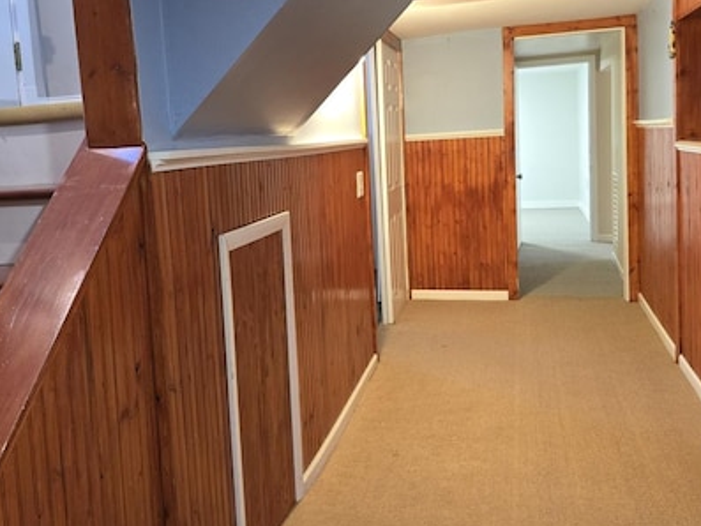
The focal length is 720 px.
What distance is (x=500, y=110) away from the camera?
549 cm

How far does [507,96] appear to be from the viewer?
544cm

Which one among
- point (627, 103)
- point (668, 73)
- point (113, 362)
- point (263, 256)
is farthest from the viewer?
point (627, 103)

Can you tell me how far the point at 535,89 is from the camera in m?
10.7

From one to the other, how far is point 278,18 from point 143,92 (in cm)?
37

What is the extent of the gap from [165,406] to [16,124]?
0.90 m

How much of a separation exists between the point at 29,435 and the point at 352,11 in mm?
1506

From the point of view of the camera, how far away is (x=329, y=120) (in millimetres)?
3301

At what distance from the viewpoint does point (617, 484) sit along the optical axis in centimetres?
273

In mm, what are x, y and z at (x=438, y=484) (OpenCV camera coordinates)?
(322, 818, 2760)

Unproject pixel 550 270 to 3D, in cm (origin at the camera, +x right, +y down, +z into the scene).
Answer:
(177, 6, 661)

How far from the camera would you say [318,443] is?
2.92 meters

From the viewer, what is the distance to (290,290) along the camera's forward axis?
2.51 m

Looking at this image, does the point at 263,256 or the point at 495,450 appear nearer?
the point at 263,256

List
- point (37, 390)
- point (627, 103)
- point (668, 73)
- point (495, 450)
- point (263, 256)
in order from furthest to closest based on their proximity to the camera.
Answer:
point (627, 103), point (668, 73), point (495, 450), point (263, 256), point (37, 390)

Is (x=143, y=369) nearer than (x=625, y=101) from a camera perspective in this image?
Yes

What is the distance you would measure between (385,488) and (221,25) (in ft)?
5.96

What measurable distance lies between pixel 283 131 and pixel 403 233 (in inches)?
122

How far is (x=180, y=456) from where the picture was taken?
1.74m

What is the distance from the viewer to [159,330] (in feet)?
5.34

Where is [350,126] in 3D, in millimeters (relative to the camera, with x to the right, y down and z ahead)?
(-3, -724, 3789)

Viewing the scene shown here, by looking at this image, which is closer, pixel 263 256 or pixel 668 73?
pixel 263 256

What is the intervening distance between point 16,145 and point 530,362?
3024 millimetres
